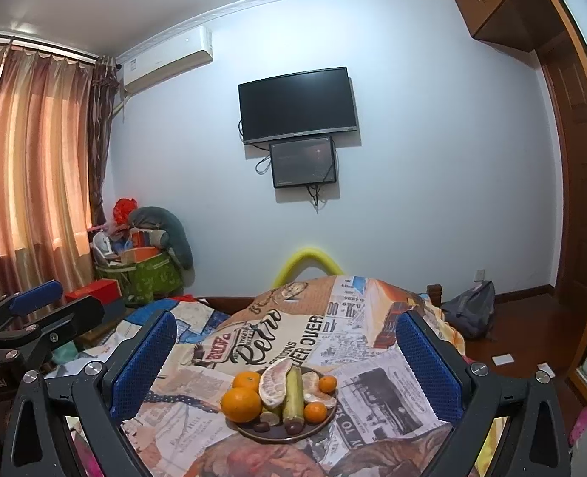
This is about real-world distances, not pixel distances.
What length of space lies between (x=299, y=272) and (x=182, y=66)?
1.811 meters

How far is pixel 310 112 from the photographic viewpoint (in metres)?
1.489

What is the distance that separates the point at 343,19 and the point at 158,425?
222.0 centimetres

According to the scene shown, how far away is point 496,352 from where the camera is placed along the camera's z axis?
3.526 feet

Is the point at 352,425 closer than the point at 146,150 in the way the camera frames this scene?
Yes

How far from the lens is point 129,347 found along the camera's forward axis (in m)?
0.079

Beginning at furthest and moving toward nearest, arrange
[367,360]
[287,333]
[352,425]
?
1. [287,333]
2. [367,360]
3. [352,425]

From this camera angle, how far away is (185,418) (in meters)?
0.354

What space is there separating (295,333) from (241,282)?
1240mm

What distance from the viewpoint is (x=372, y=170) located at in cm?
156.5

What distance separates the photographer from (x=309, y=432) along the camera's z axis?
324mm

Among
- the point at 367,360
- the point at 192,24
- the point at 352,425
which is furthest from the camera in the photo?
the point at 192,24

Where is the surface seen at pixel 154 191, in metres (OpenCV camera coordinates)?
(-1.110, -0.378, 1.874)

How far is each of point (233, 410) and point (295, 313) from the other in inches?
17.86

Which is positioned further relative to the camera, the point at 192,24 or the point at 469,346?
the point at 192,24

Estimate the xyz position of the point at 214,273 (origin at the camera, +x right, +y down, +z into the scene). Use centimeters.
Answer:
(-58.8, 26.2, 190.3)

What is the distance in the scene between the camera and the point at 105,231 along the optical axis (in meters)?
1.722

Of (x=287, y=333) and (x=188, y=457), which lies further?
(x=287, y=333)

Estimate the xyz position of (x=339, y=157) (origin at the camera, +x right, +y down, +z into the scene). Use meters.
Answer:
(0.293, -0.510, 1.585)

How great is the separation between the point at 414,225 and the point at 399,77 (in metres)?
0.992

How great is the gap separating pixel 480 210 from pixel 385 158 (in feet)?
2.529

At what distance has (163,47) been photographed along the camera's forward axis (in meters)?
1.486

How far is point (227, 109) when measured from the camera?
5.418 ft
